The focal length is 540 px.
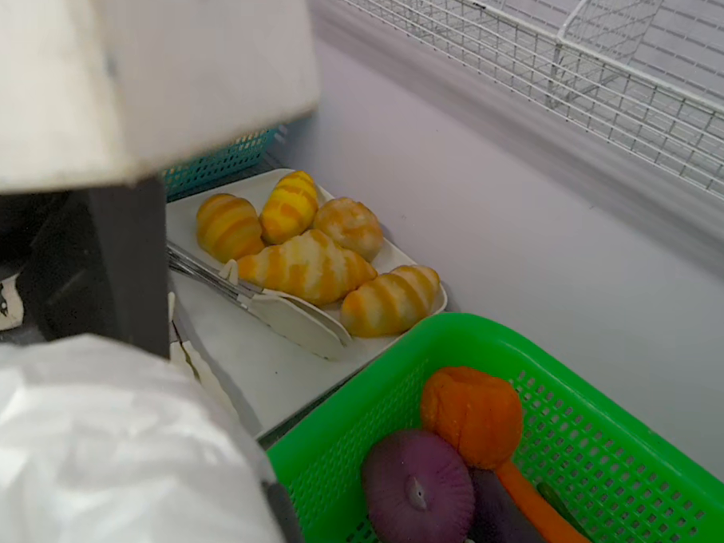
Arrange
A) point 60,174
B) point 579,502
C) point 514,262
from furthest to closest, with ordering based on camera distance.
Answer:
point 514,262
point 579,502
point 60,174

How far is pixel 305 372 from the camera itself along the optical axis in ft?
1.599

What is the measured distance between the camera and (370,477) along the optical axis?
0.389 meters

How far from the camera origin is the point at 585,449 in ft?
1.456

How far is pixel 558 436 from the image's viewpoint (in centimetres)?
45.2

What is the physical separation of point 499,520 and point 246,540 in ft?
1.205

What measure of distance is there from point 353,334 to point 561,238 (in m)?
0.204

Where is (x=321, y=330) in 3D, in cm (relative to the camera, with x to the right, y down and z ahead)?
(-4.0, 4.7, 49.4)

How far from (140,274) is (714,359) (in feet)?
1.623

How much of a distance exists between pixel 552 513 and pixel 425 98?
362mm

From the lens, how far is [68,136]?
0.042 metres

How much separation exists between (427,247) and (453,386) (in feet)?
0.773

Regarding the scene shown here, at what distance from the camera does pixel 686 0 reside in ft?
1.358

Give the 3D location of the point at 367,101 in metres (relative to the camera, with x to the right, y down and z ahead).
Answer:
(0.003, -0.187, 0.624)

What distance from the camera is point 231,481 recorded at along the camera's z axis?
3.04 inches

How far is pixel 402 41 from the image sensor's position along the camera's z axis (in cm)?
57.4

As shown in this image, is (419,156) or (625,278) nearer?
(625,278)

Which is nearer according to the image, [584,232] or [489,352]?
[489,352]

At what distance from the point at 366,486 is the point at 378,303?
7.21 inches

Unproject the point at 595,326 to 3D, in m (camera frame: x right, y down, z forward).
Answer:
(0.197, 0.041, 0.541)

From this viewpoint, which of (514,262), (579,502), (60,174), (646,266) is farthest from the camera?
(514,262)

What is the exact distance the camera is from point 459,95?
0.552 metres
